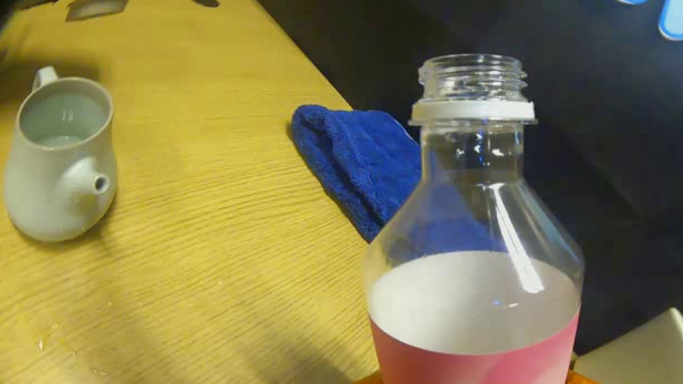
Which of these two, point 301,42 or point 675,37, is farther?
point 301,42

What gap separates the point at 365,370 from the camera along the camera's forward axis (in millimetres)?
211

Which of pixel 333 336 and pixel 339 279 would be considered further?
pixel 339 279

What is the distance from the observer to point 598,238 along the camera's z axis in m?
0.33

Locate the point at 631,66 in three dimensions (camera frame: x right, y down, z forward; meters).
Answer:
(0.288, -0.168, 0.261)

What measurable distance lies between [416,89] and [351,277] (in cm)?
27.7

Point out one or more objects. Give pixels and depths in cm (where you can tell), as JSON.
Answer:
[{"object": "cream box", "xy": [659, 369], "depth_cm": 17.4}, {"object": "blue cloth", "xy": [355, 153], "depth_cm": 33.0}, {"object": "teapot lid", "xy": [95, 7]}, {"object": "pale teapot", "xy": [55, 161]}, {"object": "clear water bottle", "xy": [472, 281]}]

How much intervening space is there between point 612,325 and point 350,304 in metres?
0.36

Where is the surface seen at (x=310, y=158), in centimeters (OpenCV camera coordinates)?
(-3.1, -3.6, 33.9)

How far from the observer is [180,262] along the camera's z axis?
200 millimetres

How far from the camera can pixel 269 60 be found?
17.74 inches

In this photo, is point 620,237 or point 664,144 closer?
point 664,144

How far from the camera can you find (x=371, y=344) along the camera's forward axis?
0.23 meters

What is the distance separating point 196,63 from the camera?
349 mm

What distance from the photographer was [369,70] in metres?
0.45

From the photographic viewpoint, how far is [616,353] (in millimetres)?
251

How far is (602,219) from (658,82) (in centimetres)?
19.7

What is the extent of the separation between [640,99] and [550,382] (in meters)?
0.37
